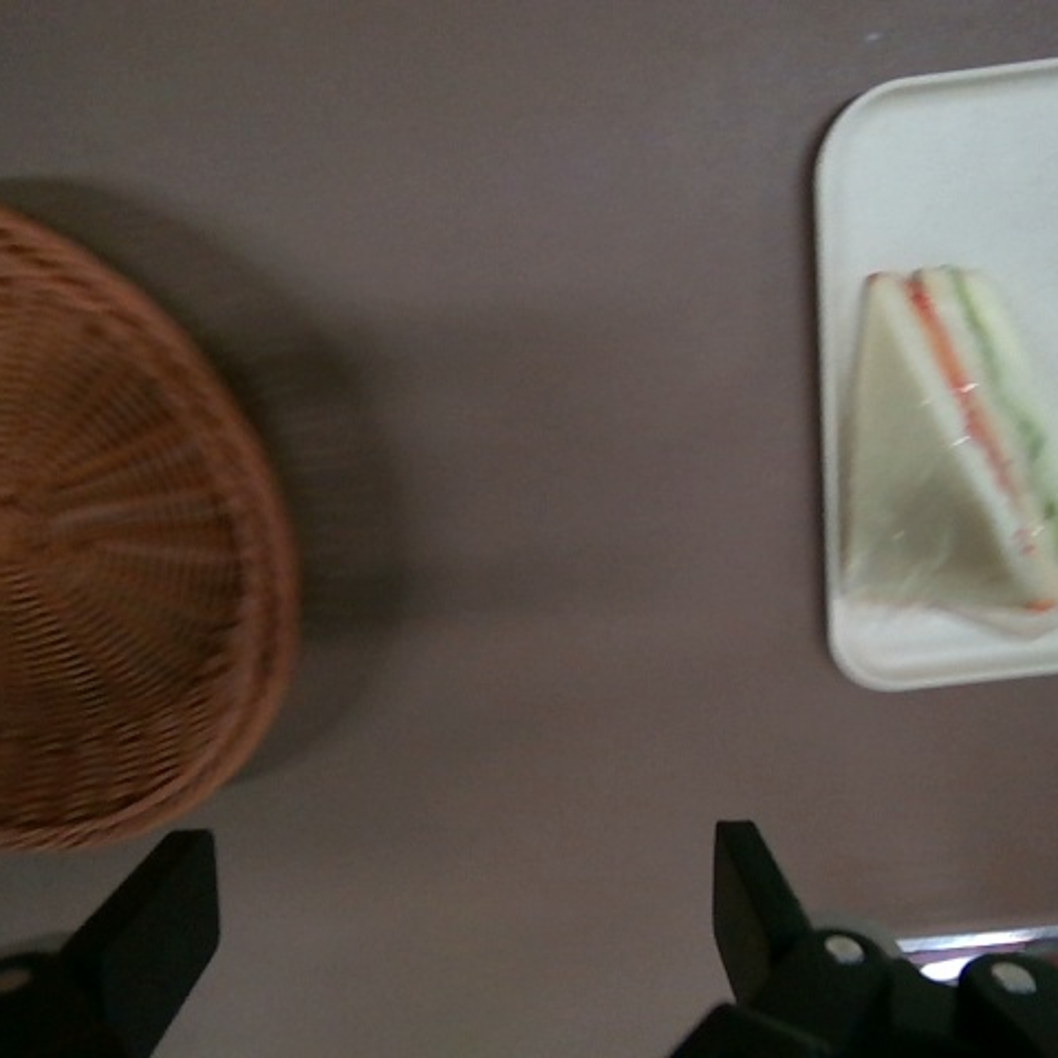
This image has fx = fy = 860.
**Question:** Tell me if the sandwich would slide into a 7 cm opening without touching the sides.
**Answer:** No.

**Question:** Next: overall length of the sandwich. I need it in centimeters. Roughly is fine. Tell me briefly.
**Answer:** Approximately 16 cm.

